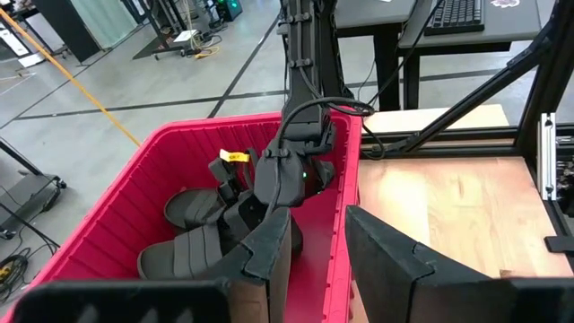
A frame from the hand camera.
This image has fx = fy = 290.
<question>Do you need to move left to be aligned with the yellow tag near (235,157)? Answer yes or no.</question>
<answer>yes</answer>
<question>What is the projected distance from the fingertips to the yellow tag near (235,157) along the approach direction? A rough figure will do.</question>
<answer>Still 33cm.</answer>
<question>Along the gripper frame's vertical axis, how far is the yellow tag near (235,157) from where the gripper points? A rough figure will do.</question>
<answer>It's 9cm down.</answer>
